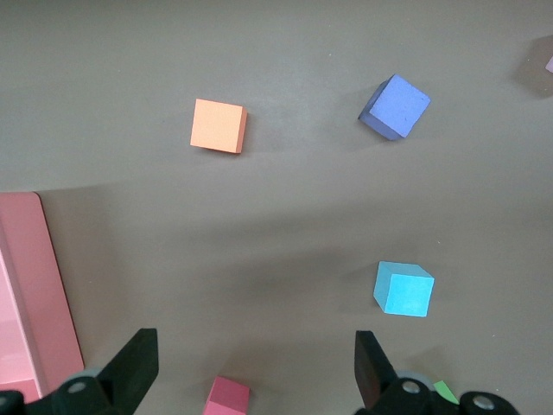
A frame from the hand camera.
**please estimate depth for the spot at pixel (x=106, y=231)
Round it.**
Depth: 51 cm.

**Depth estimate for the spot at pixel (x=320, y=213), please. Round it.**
The spot at pixel (x=320, y=213) sits about 51 cm away.

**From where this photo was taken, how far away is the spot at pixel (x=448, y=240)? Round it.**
That's 51 cm.

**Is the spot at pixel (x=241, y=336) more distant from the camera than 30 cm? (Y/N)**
Y.

